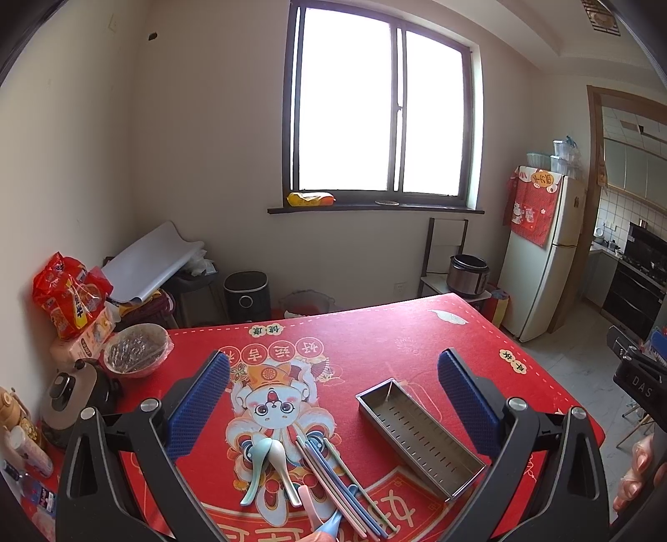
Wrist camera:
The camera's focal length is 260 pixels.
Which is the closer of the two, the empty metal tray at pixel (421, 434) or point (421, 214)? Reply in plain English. the empty metal tray at pixel (421, 434)
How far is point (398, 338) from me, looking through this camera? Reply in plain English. It's 0.69 meters away.
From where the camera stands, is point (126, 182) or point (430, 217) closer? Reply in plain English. Point (126, 182).
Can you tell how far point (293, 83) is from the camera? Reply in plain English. About 1.10 meters.
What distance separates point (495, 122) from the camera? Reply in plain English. It's 1.41 meters away.
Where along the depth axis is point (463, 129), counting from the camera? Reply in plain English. Close to 1.53 meters.
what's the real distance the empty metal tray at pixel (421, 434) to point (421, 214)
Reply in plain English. About 1.42 meters, straight-line.
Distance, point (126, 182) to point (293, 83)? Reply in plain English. Around 1.04 meters.
